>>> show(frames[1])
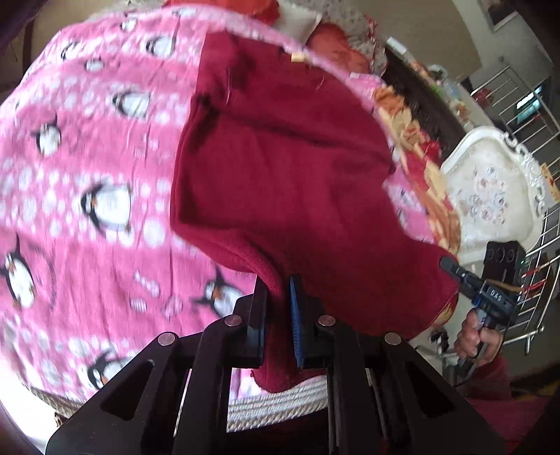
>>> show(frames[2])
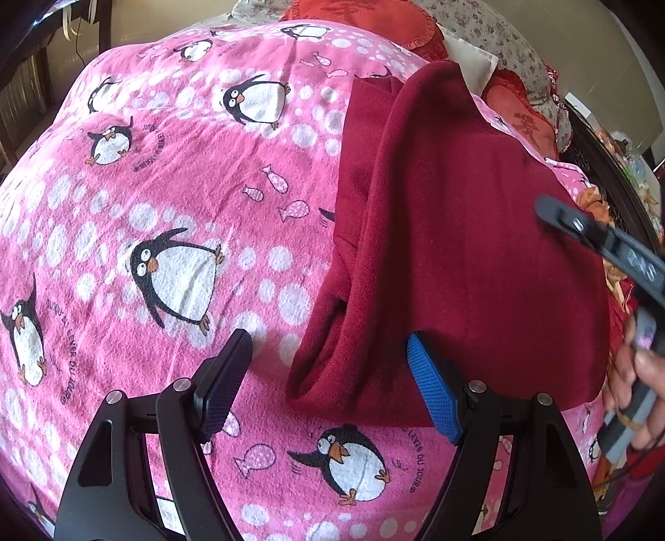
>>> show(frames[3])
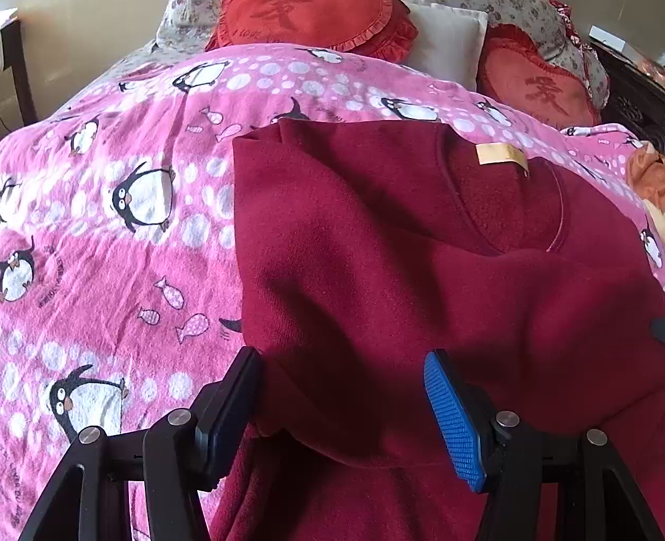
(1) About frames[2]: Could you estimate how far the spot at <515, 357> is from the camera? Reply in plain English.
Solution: The spot at <515, 357> has a depth from the camera of 11.7cm.
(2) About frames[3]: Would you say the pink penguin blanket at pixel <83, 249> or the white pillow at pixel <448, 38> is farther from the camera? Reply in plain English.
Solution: Of the two, the pink penguin blanket at pixel <83, 249> and the white pillow at pixel <448, 38>, the farther is the white pillow.
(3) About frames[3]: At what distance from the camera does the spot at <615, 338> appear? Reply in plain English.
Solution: The depth of the spot at <615, 338> is 15.1cm.
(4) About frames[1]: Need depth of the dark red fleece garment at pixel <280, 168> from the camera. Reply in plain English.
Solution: From the look of it, the dark red fleece garment at pixel <280, 168> is 24.5cm from the camera.
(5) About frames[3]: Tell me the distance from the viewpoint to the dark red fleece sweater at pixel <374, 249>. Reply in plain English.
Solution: The z-distance from the camera to the dark red fleece sweater at pixel <374, 249> is 14.4cm.
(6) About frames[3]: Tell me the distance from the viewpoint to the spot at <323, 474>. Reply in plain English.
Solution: The distance between the camera and the spot at <323, 474> comes out to 12.3cm.
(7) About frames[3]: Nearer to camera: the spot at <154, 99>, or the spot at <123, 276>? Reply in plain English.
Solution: For the spot at <154, 99> versus the spot at <123, 276>, closer to the camera is the spot at <123, 276>.
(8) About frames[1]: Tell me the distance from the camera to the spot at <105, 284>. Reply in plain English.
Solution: The distance between the camera and the spot at <105, 284> comes out to 12.2cm.
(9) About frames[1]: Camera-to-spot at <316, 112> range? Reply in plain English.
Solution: The distance between the camera and the spot at <316, 112> comes out to 30.6cm.
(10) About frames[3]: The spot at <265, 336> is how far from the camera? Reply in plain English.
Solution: The spot at <265, 336> appears at a camera distance of 12.7cm.
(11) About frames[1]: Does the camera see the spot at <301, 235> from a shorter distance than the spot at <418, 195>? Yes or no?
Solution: yes
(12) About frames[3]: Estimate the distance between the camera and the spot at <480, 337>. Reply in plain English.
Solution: Along the camera's viewing axis, the spot at <480, 337> is 14.2cm out.
